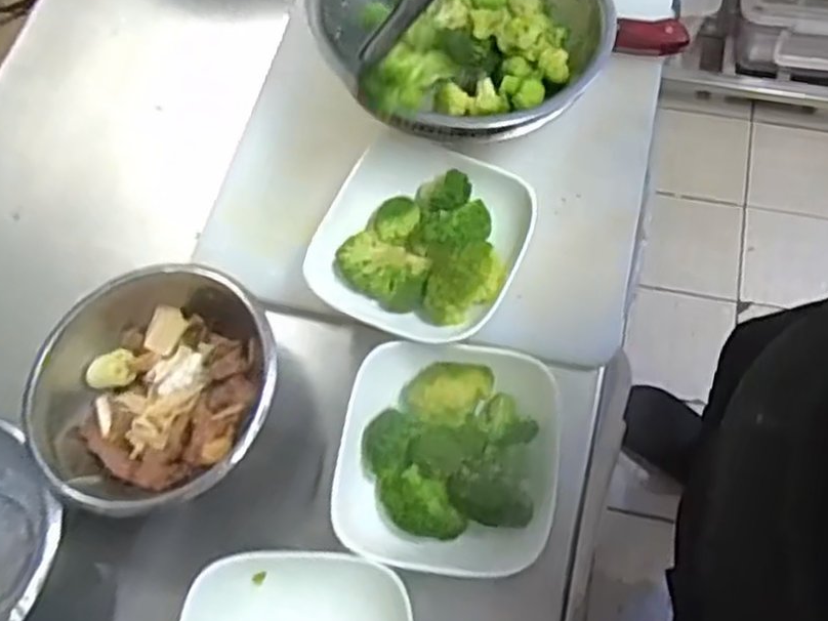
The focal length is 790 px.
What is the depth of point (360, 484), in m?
0.54
